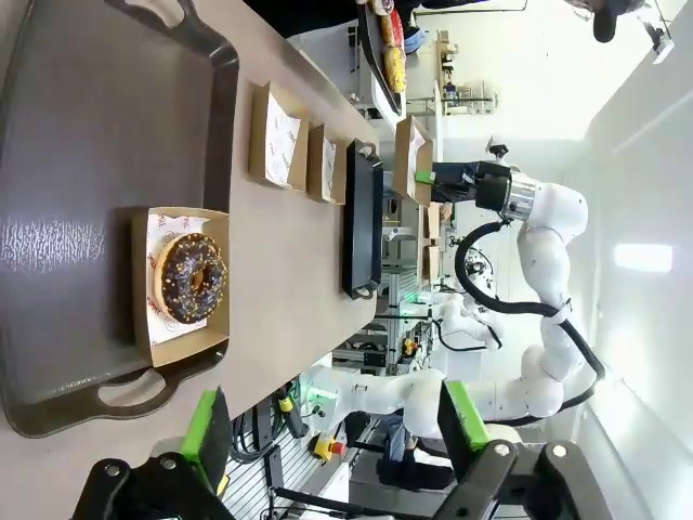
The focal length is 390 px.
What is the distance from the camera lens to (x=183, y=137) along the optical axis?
398 millimetres

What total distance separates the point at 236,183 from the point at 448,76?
4.731 m

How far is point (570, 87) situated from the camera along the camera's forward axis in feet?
13.174

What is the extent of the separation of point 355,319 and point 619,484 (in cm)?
337.2

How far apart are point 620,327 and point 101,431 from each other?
13.755 feet

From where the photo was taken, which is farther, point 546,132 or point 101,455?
point 546,132

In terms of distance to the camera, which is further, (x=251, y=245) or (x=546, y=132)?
(x=546, y=132)

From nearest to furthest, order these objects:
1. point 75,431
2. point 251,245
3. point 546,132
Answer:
point 75,431
point 251,245
point 546,132

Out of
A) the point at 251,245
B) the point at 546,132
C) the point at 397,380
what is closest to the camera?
the point at 251,245

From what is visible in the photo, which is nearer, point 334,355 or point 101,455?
point 101,455

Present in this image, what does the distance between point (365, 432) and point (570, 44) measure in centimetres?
525.3

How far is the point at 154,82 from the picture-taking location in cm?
34.3

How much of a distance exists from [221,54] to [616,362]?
415.1 cm

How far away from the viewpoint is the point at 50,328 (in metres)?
0.252

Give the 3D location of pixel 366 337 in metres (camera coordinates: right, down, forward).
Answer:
(0.195, 0.510, 2.836)

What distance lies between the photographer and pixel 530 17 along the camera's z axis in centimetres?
409.7

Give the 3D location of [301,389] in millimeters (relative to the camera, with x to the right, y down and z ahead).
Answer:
(-107, 340, 1057)

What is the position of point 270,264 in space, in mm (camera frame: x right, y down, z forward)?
(-109, -4, 611)

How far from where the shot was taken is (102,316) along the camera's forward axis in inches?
12.02

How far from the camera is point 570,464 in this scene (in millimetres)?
80

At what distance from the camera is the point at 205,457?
3.81 inches

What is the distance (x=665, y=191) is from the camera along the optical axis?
8.365 ft

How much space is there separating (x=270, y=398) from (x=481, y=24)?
213.25 inches
